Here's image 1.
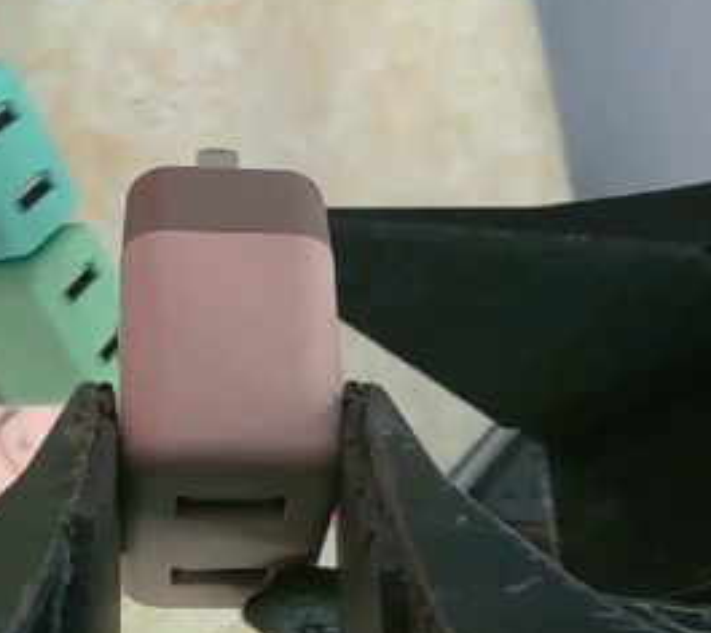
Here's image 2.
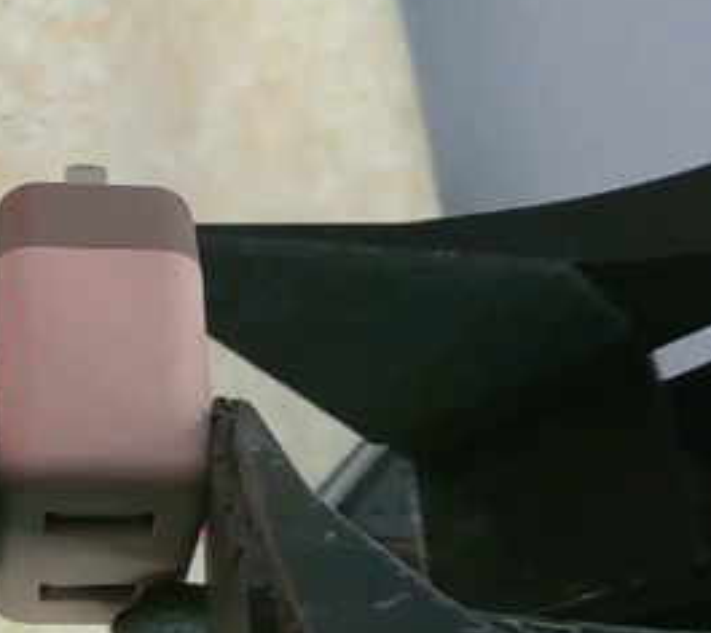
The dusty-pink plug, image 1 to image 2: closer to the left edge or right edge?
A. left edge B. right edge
A
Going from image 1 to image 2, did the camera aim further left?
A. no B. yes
A
